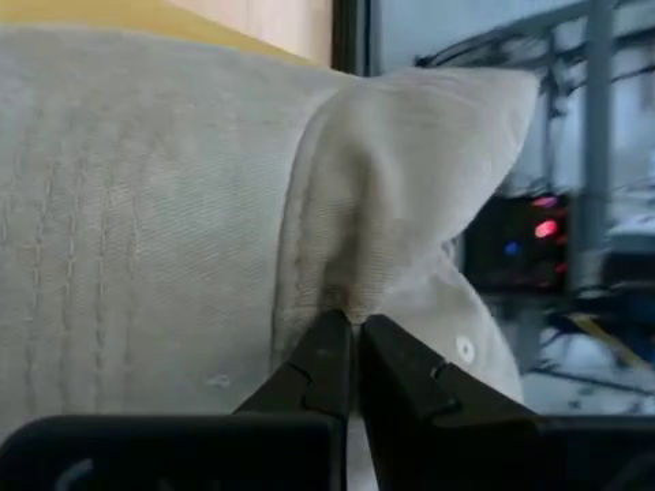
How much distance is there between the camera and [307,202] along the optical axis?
0.11 meters

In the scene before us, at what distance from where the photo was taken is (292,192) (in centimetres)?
11.2

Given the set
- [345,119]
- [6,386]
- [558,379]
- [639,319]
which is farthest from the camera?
[558,379]

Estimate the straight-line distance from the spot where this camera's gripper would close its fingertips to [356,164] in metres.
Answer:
0.04

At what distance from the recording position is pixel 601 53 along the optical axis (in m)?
2.18

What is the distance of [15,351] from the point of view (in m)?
0.10

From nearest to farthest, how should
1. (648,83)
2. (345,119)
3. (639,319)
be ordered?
(345,119) → (648,83) → (639,319)

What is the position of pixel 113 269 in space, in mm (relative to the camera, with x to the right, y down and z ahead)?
(-51, 6, 104)

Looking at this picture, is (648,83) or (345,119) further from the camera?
(648,83)

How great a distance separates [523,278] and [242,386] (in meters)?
2.30

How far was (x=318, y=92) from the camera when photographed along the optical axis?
133 millimetres

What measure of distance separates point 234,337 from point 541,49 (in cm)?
270.8

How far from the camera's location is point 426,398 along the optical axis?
0.06 metres

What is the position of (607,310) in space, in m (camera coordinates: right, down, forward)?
(1.538, 0.357, 2.483)

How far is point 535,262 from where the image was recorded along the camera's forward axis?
217.5 centimetres

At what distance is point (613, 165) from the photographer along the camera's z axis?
2.33 metres

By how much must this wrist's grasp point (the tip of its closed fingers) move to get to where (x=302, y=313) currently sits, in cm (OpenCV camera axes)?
(-1.2, -0.3, 0.0)

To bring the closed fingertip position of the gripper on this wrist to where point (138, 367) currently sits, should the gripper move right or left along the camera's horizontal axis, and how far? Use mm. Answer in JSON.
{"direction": "left", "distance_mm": 52}

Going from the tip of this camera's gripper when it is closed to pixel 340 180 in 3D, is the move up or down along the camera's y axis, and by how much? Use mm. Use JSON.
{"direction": "up", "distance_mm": 36}

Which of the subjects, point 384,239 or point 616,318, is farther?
point 616,318

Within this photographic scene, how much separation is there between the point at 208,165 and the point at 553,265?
7.614 feet

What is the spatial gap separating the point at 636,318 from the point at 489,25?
1.76 metres

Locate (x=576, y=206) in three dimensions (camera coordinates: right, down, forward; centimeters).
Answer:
(116.0, -18.1, 211.1)

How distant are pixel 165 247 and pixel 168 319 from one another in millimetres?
18

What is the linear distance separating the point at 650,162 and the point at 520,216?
70.8cm

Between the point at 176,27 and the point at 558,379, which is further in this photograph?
the point at 558,379

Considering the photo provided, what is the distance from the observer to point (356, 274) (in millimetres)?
105
